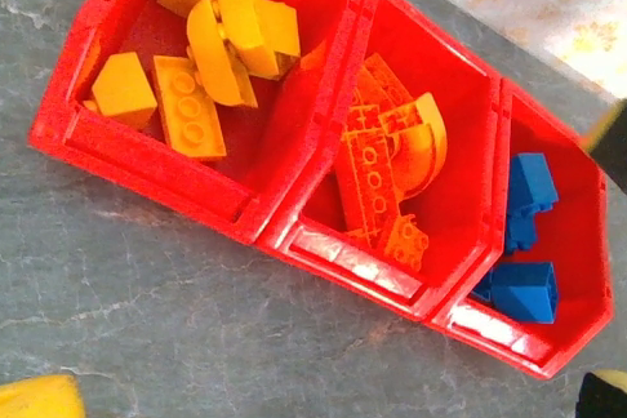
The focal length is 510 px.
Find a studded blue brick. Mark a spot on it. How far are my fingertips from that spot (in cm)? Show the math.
Where the fingertips would meet: at (326, 399), depth ≈ 9.4 cm
Studded blue brick: at (525, 293), depth ≈ 35.0 cm
Forward = object depth - fingertip depth = 35.0 - 9.4 = 25.6 cm
Right of the fingertips ≈ 14.1 cm
Down from the fingertips ≈ 2.2 cm
Straight-line distance = √(forward² + right² + down²) = √(25.6² + 14.1² + 2.2²) = 29.3 cm
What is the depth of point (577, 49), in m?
0.59
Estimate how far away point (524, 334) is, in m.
0.34
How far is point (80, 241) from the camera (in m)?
0.26
